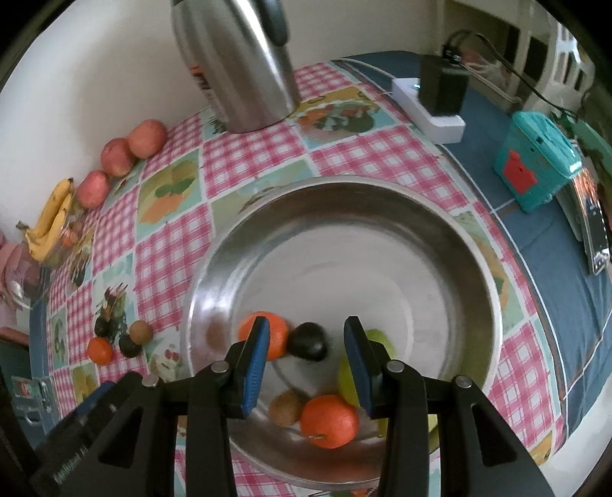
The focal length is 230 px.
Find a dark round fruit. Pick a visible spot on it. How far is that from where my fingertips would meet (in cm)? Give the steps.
Where the fingertips would meet: at (307, 327), depth ≈ 12.9 cm
Dark round fruit: at (306, 342), depth ≈ 14.8 cm
Ahead = object depth - fingertip depth = 14.8 - 12.9 = 1.9 cm
Right of the fingertips ≈ 0.0 cm
Down from the fingertips ≈ 1.6 cm
Distance = sqrt(ahead^2 + right^2 + down^2) = sqrt(1.9^2 + 0.0^2 + 1.6^2) = 2.5 cm
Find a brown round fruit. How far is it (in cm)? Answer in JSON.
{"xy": [285, 410], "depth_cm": 14.0}
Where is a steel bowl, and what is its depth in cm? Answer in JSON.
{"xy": [324, 250], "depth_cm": 19.0}
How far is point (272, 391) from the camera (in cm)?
16.1
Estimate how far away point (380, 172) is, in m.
0.206
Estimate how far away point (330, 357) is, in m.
0.163
